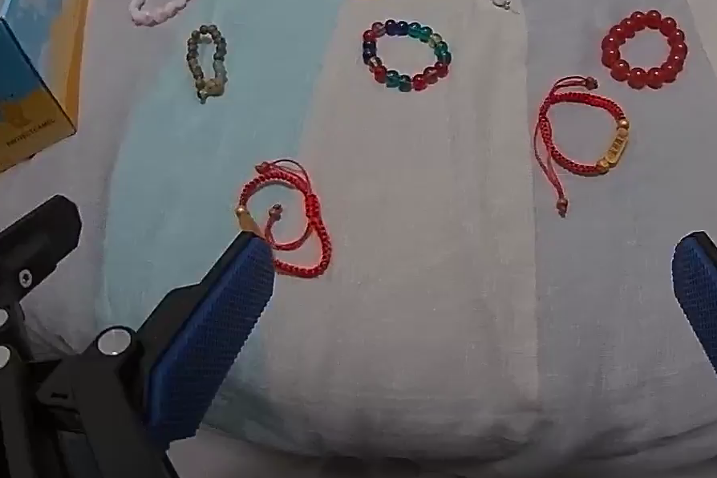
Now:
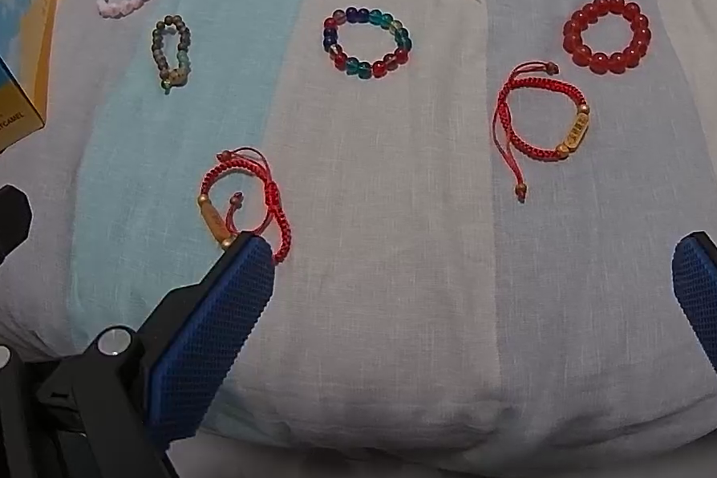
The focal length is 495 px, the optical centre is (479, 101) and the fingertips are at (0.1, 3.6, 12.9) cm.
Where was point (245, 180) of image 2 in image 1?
[284, 192]
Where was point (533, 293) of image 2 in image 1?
[571, 305]
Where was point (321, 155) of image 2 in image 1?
[360, 166]
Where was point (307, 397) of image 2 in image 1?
[341, 406]
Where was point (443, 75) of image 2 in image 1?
[482, 88]
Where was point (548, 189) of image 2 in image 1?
[587, 203]
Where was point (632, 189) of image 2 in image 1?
[668, 203]
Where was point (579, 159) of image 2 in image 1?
[618, 174]
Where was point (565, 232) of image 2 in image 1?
[603, 245]
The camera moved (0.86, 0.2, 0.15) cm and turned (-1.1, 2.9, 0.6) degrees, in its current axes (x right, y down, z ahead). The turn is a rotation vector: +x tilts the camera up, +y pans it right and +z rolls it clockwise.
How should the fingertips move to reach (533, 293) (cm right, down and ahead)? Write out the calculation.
Same point in image 1: (571, 305)
Lens distortion: too large to triangulate
Estimated depth: about 24.0 cm
Right of the camera: about 2.8 cm
Down from the camera: about 9.9 cm
From the fingertips = (right, down, depth) - fingertips = (2.8, 9.9, 24.0) - (0.1, 3.6, 12.9) = (2.7, 6.3, 11.1) cm
Would closing now pinch that exact spot? no
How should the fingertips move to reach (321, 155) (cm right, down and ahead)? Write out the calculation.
Same point in image 1: (360, 166)
Lens distortion: too large to triangulate
Estimated depth: about 28.1 cm
Right of the camera: about -9.3 cm
Down from the camera: about 3.2 cm
From the fingertips = (right, down, depth) - fingertips = (-9.3, 3.2, 28.1) - (0.1, 3.6, 12.9) = (-9.4, -0.4, 15.2) cm
Would closing now pinch that exact spot? no
